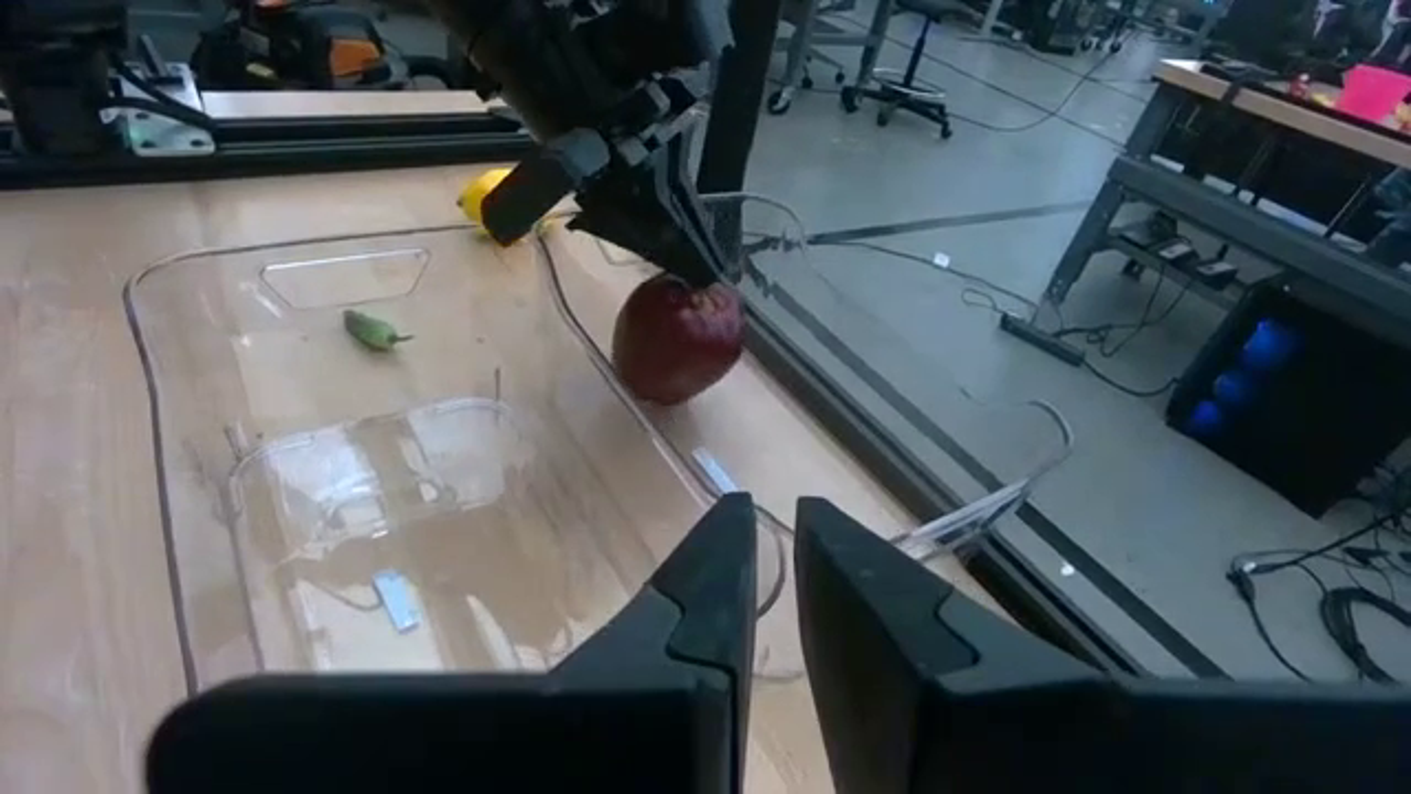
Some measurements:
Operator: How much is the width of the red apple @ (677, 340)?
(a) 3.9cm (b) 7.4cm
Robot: b
